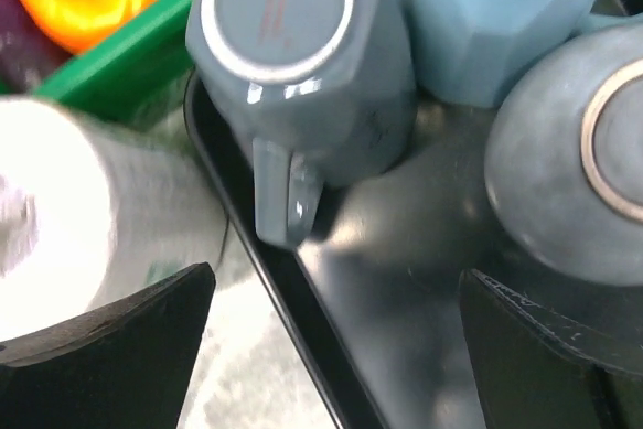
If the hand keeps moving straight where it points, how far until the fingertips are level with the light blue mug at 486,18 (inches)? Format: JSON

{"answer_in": 2.6}

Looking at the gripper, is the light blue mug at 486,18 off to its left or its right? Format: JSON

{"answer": "right"}

